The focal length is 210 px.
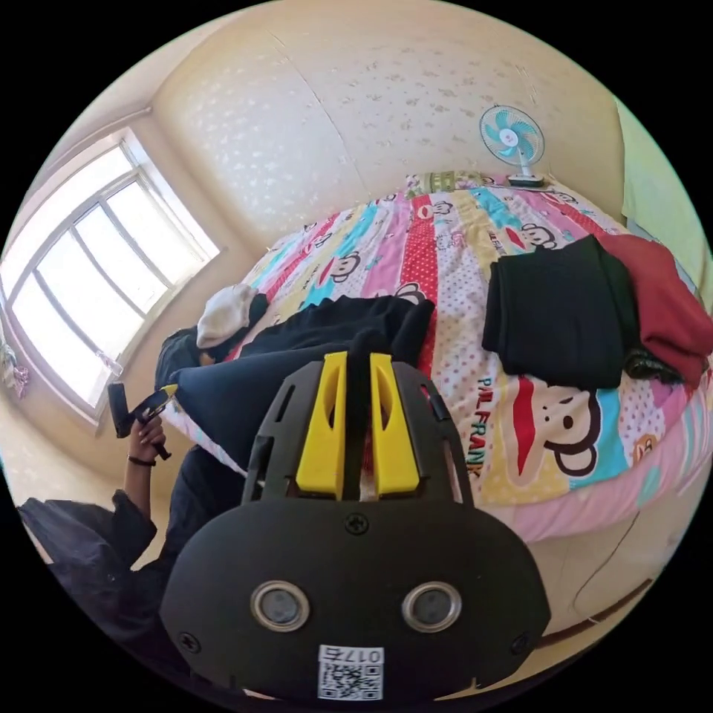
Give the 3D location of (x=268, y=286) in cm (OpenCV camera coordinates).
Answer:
(-49.6, -43.8, 106.8)

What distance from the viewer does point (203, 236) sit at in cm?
153.5

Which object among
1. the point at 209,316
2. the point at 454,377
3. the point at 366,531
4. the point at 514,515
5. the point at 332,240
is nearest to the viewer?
the point at 366,531

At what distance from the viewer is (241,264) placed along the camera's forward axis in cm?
190.4

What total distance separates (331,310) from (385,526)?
0.575 m

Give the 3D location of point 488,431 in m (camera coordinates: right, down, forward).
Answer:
(0.190, 0.096, 0.253)

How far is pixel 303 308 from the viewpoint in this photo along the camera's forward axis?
28.06 inches

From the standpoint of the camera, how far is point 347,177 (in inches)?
47.98

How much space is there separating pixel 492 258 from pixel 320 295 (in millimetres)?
569

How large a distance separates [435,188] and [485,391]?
1364 millimetres

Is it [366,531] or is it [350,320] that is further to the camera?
[350,320]

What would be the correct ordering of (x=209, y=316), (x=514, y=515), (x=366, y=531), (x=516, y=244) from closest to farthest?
1. (x=366, y=531)
2. (x=514, y=515)
3. (x=516, y=244)
4. (x=209, y=316)

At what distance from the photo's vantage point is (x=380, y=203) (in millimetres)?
1216

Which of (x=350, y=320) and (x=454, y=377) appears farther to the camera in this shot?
(x=350, y=320)

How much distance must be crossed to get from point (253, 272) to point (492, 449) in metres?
1.805

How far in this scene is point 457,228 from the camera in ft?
2.004

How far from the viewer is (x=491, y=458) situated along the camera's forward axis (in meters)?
0.227

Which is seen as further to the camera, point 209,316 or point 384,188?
point 384,188

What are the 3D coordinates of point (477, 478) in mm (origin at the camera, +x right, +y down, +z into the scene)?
(161, 151, 222)

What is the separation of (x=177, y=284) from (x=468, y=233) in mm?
2389

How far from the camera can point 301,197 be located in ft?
4.689

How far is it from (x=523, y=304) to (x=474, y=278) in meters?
0.201

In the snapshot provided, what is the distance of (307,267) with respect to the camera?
36.88 inches
